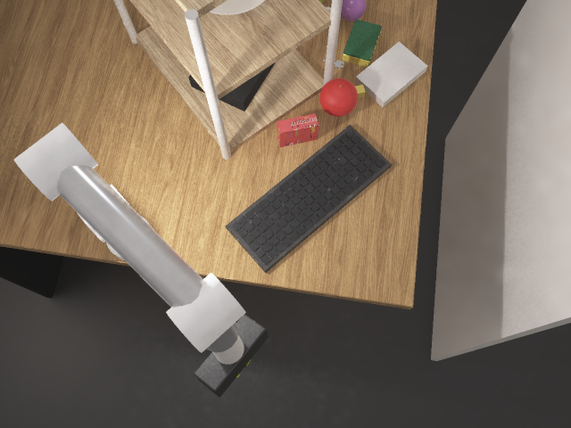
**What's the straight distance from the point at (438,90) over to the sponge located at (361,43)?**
98.2 centimeters

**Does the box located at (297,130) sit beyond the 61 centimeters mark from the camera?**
yes

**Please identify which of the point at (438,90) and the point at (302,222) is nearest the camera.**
the point at (302,222)

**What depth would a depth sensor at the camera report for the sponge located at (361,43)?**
127.6 centimeters

